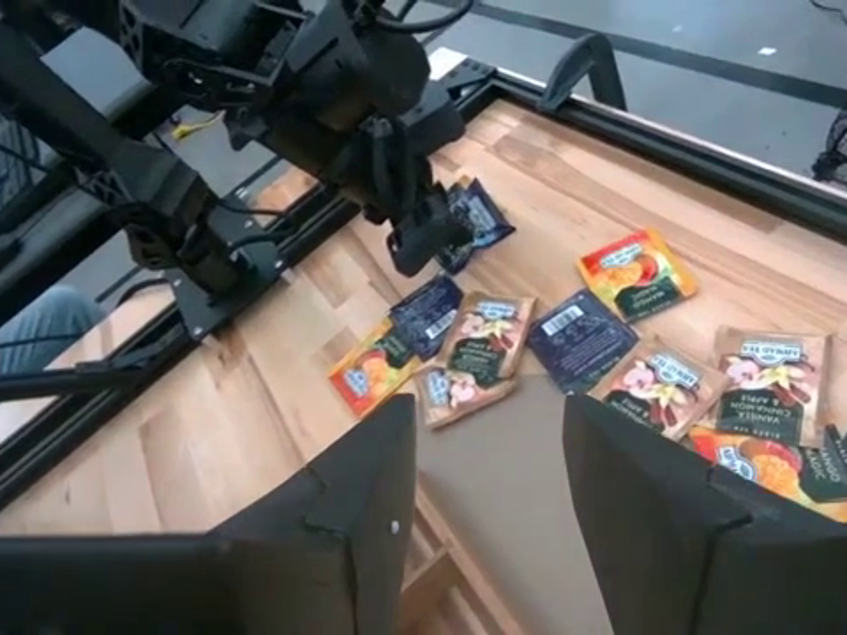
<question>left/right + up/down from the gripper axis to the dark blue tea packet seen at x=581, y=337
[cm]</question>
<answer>You'd move 9.0 centimeters right and 10.1 centimeters down.</answer>
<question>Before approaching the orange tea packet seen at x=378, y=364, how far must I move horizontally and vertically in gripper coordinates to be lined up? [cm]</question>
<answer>The gripper should go 6.5 centimeters left and 14.9 centimeters down.</answer>
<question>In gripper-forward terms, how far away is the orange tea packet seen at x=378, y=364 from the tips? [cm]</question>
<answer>About 34.6 centimeters, forward only.</answer>
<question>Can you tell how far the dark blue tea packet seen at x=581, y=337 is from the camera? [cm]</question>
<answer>About 41.4 centimeters from the camera.</answer>
